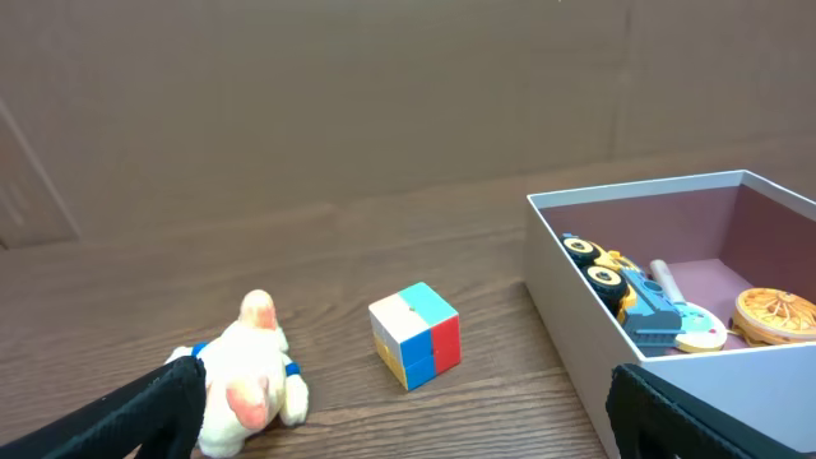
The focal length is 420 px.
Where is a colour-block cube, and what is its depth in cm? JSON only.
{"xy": [415, 319], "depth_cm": 29.2}
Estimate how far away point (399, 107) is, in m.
0.560
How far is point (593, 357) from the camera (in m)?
0.244
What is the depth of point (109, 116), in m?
0.518
